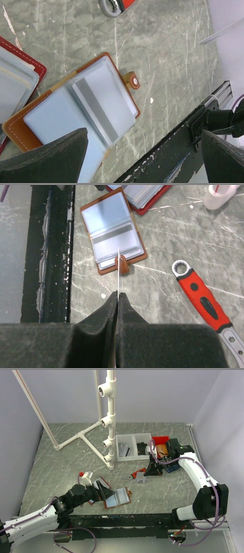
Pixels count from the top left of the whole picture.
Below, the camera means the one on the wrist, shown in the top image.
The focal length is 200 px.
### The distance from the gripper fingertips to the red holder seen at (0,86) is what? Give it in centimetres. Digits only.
11.7

